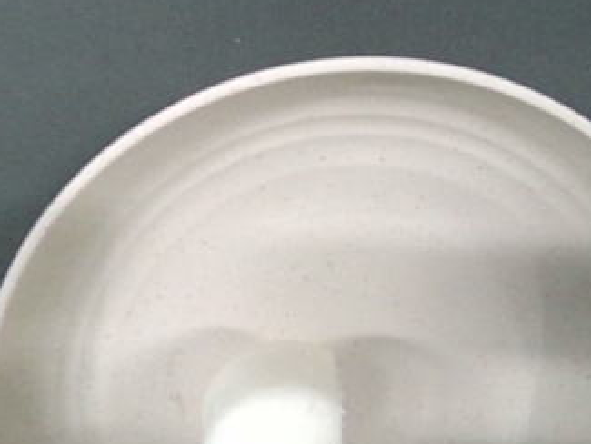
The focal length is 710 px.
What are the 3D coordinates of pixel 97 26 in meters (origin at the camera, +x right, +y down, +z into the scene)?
(-0.051, -0.051, 0.187)

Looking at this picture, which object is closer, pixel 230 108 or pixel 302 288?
pixel 230 108

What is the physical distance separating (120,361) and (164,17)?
0.09 meters

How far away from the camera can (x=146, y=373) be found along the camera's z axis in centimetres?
20.0

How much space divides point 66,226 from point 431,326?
103 mm

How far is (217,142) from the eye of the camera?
184 mm

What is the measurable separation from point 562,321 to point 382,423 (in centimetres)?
6.0

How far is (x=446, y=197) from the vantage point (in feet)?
0.62

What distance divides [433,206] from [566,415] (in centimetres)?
7.4

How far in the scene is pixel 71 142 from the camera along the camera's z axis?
19.4cm

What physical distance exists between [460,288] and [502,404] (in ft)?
0.13

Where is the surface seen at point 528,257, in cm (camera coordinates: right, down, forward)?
(6.4, 1.0, 19.2)

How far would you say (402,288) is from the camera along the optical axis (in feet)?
0.65

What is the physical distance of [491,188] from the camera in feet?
0.61

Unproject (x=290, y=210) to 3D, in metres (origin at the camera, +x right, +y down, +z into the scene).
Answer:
(-0.001, -0.003, 0.193)

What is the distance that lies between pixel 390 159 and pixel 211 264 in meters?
0.06

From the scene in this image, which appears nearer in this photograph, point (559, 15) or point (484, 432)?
point (559, 15)

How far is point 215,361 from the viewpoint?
202 mm

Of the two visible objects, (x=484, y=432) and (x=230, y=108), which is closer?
(x=230, y=108)

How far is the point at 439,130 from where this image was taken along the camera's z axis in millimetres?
182

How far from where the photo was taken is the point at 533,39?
0.19m
